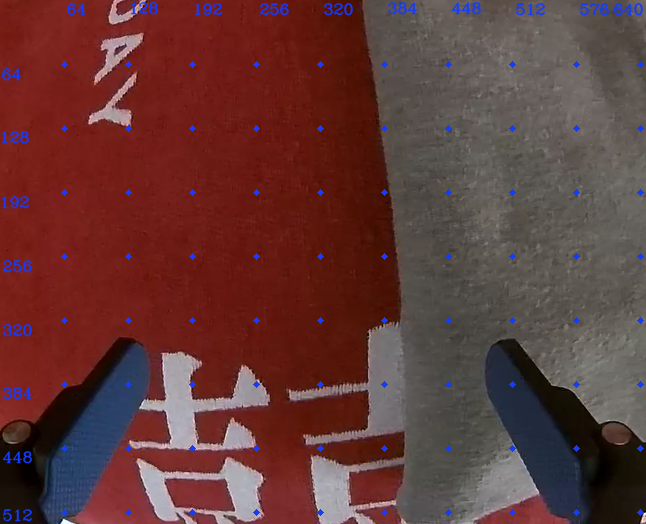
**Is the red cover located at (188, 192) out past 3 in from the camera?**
Yes

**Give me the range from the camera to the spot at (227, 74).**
8.4 in

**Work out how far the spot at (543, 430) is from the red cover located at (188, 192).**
7.5 in

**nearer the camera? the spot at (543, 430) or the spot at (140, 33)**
The spot at (543, 430)

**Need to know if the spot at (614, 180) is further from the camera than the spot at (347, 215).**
No

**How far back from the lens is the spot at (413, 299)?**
6.4 in

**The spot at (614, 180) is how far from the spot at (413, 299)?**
4.1 in

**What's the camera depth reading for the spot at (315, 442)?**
8.1 in

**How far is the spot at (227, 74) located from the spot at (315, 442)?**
7.8 in

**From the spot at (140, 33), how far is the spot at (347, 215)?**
6.8 in

